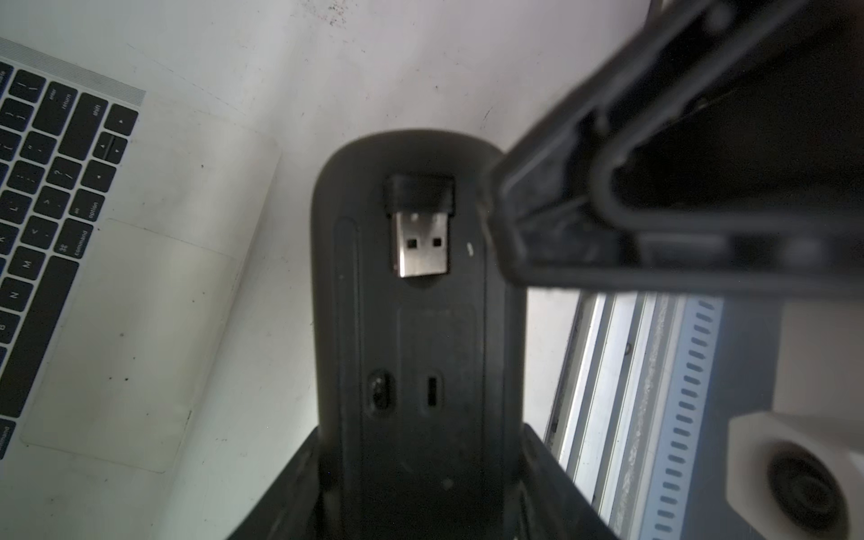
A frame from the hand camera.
- How far do the fingertips need to slide left or right to match up with the laptop?
A: right: 7.6 in B: left: 7.6 in
- B
- Depth to the laptop, please.
A: 7.9 in B: 4.3 in C: 2.4 in
- A
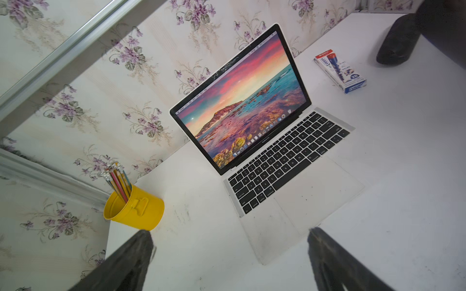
- How far do the fingertips need to slide left or right to match up with the laptop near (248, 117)?
A: left: 1.7 in B: right: 1.7 in
- B
- Depth to the laptop, please.
A: 88.0 in B: 49.6 in C: 15.8 in D: 28.0 in
- C
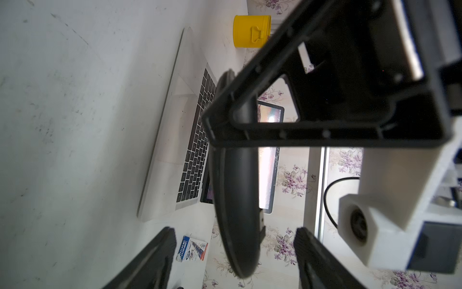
- How far do the fingertips need to slide left or right to match up with the slim silver laptop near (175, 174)?
A: right: 4.2 in B: left: 4.2 in
- B
- Depth to the slim silver laptop, please.
A: 5.8 in B: 11.7 in C: 23.7 in
- B
